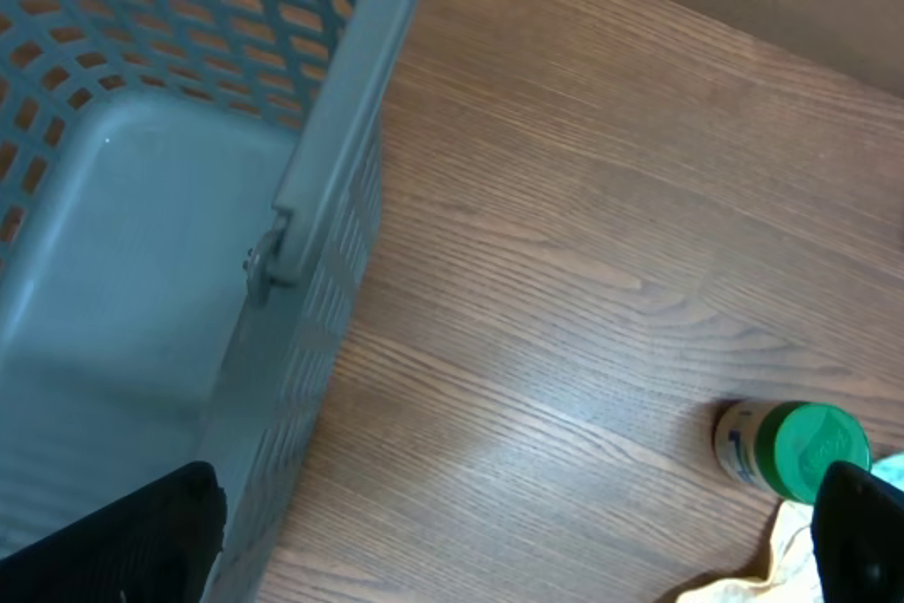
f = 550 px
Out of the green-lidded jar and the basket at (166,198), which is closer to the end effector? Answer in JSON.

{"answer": "green-lidded jar"}

